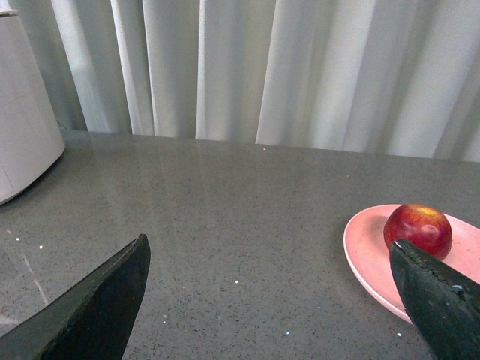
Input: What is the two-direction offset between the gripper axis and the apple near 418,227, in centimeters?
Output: Right: 22.1 centimeters, down: 16.9 centimeters
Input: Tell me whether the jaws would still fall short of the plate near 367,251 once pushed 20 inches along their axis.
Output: No
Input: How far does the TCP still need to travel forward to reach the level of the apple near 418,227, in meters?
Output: 0.225 meters
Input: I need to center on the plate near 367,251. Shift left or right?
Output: Right
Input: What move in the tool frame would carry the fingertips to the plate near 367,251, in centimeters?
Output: Right: 17.4 centimeters, down: 22.7 centimeters, forward: 24.4 centimeters
